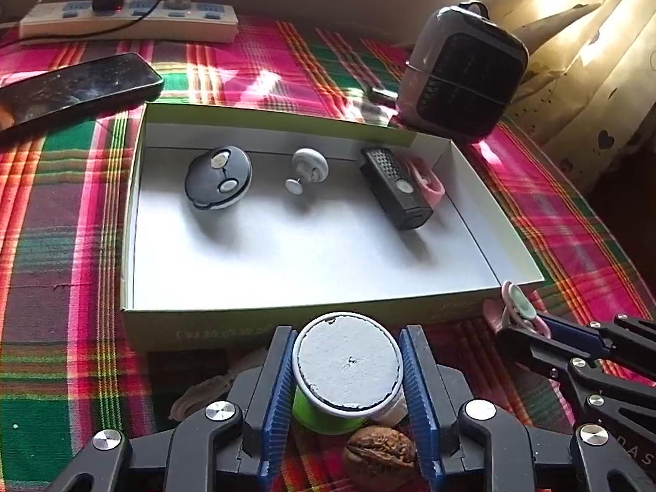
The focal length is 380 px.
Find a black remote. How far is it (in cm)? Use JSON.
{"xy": [393, 192], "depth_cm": 25.3}
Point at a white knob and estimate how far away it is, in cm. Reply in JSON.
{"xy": [310, 167], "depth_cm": 24.4}
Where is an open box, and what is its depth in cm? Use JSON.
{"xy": [285, 314], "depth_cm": 15.2}
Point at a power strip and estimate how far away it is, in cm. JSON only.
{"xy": [160, 28], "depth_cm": 32.9}
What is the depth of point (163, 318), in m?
0.13
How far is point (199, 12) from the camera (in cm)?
35.4
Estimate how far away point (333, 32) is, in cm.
53.0
